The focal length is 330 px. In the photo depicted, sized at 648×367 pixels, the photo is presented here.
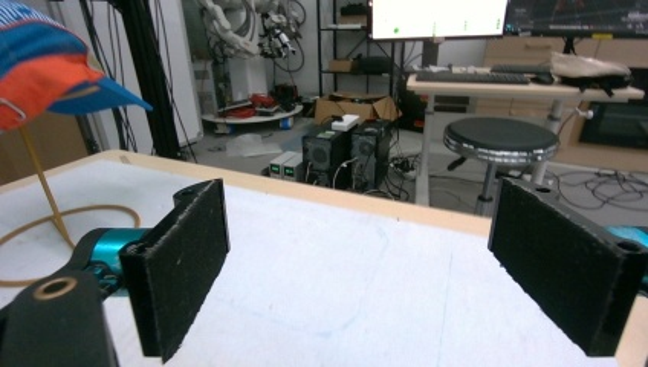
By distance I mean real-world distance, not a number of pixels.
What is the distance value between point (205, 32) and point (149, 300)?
3.51 metres

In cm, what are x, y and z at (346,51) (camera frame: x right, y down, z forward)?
(22.5, -134.6, 339.1)

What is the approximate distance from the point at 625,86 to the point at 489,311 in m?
1.39

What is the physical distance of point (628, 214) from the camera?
165.1 centimetres

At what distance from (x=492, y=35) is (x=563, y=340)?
1557 millimetres

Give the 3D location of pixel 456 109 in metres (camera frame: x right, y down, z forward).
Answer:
(1.041, -0.580, 2.614)

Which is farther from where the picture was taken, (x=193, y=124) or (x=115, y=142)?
(x=193, y=124)

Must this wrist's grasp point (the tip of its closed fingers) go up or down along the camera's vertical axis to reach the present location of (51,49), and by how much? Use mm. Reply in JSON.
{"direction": "up", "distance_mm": 132}

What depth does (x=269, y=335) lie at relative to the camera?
277mm

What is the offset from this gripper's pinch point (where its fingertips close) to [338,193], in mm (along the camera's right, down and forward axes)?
(14, 10, 410)

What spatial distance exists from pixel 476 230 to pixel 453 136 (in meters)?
0.68

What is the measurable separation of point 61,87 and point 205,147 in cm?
253.3

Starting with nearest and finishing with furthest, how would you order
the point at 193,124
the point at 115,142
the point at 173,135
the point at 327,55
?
the point at 173,135, the point at 115,142, the point at 193,124, the point at 327,55

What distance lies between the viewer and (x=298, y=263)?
359 mm

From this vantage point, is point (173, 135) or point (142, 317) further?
point (173, 135)

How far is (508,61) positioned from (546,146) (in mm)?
1518

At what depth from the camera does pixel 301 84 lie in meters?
3.67

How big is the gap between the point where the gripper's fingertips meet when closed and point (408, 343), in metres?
0.21

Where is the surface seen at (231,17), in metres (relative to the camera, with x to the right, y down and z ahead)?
(-0.819, -1.463, 2.927)

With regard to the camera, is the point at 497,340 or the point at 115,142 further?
the point at 115,142

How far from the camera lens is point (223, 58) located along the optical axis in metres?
3.17

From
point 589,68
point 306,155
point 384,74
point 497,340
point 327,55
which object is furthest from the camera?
point 327,55

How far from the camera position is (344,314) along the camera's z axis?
11.64 inches

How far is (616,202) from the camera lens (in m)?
1.76

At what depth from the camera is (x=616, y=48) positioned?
6.258 feet

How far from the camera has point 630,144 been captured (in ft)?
6.86

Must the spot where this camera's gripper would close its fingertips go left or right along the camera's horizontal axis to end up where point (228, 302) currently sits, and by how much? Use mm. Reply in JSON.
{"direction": "left", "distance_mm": 99}
